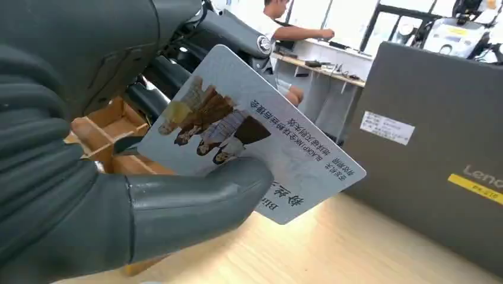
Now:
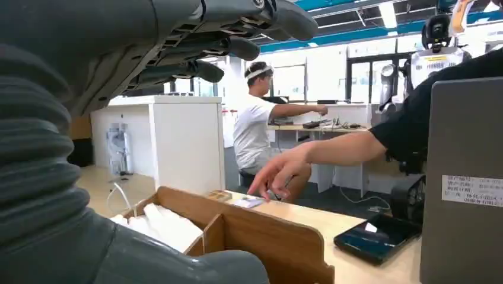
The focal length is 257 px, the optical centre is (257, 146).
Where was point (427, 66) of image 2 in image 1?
[445, 37]
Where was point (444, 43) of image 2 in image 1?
[472, 17]
